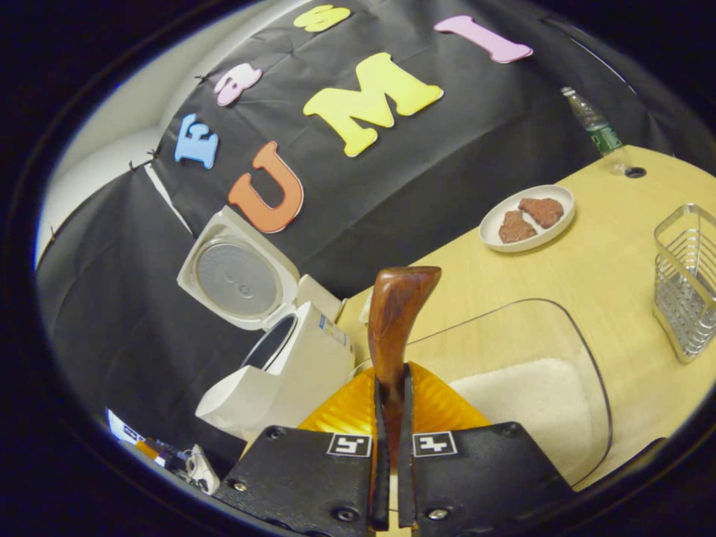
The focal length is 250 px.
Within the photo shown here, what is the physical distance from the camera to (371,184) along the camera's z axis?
666 mm

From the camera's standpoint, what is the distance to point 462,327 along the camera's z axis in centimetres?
32.0

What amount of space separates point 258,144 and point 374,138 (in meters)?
0.426

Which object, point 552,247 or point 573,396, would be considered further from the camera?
point 552,247

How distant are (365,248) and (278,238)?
1.088 feet

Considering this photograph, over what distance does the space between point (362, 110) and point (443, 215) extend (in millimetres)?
432

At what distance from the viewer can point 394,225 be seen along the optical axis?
2.308ft

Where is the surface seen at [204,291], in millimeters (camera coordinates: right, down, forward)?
(-329, 53, 436)

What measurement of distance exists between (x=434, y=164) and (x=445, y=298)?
41.7 centimetres

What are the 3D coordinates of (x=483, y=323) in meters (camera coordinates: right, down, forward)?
(0.171, 0.086, 0.293)

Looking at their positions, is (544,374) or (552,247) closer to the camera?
(544,374)

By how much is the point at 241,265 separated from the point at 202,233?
107 millimetres

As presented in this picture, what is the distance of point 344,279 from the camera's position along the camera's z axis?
85.2 cm

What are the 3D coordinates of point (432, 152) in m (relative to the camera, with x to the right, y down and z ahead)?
(0.191, -0.357, 0.560)

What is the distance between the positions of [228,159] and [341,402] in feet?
3.287

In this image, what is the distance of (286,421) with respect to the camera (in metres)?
0.195

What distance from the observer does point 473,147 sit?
50.7 cm

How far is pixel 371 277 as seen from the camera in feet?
2.690

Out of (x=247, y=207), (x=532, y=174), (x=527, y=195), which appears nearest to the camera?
(x=527, y=195)

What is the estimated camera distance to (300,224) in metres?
0.799

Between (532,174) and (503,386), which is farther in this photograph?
(532,174)

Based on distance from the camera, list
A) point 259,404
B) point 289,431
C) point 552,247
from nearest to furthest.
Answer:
1. point 289,431
2. point 259,404
3. point 552,247

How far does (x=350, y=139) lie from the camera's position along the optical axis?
0.618 metres
